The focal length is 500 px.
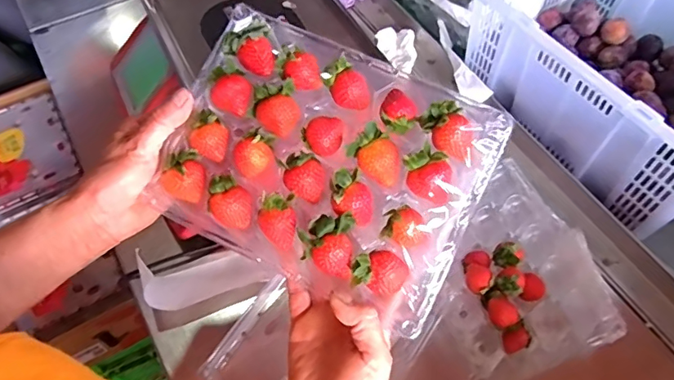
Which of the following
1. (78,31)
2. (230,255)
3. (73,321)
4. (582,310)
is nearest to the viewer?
(582,310)

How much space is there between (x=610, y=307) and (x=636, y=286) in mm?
87

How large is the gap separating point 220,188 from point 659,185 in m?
0.466

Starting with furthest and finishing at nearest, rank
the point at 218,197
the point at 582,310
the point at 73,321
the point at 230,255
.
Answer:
1. the point at 73,321
2. the point at 230,255
3. the point at 582,310
4. the point at 218,197

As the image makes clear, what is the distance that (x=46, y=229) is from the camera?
0.352 meters

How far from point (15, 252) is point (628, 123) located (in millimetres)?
582

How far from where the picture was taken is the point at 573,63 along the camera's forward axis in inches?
22.28

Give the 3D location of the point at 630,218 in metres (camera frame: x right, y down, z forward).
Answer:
(0.352, 0.035, 0.614)

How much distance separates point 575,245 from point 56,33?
0.827 metres

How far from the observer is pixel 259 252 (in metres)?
0.387

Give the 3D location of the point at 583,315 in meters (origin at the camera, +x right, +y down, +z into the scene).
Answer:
(0.262, 0.134, 0.540)

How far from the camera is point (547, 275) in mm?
570

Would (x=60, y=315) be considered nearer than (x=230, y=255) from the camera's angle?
No

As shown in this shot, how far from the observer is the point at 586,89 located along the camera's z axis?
1.861 feet

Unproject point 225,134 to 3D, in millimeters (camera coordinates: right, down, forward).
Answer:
(-85, -43, 386)

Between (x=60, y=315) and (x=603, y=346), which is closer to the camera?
(x=603, y=346)

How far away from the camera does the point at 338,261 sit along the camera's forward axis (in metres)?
0.349

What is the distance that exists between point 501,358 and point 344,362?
0.849 ft

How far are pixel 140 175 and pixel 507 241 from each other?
40.1cm

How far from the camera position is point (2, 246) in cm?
34.3

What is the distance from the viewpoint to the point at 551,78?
1.967 feet

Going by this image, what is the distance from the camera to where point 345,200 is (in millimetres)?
356

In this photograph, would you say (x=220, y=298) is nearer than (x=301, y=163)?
No
